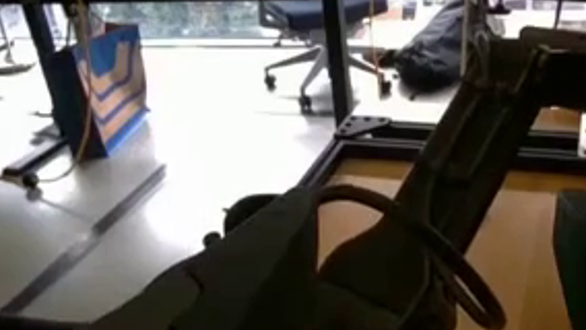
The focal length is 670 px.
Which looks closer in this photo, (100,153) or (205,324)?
(205,324)

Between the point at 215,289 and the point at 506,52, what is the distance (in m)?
0.365

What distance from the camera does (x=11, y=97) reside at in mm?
3773

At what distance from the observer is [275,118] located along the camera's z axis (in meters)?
3.161

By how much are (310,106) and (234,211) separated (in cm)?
255.2

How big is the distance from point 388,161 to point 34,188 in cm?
233.0

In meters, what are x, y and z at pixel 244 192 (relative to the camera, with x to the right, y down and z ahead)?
(-0.179, 0.102, 2.599)

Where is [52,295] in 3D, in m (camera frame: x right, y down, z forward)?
(-0.735, 0.399, 2.178)

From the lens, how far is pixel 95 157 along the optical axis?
9.952 ft

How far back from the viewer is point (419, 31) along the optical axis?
132.86 inches

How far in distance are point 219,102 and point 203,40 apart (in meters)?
0.605

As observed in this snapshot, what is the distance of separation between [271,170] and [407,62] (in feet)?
3.330

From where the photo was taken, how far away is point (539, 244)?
2.052 feet

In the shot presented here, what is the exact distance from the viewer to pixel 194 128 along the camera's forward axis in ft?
10.443

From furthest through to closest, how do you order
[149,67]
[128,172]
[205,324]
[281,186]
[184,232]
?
[149,67] → [128,172] → [281,186] → [184,232] → [205,324]

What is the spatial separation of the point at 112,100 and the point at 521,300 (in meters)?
2.723

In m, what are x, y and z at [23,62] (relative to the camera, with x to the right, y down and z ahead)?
(-1.570, -0.607, 4.041)

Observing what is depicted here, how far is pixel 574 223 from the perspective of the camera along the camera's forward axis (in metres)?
0.092

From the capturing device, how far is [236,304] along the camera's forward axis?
0.227 ft

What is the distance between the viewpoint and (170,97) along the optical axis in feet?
11.647

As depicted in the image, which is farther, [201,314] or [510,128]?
[510,128]

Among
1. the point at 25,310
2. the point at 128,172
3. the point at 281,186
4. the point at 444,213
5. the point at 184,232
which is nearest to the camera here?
the point at 444,213

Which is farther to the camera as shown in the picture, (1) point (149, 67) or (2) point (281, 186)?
(1) point (149, 67)
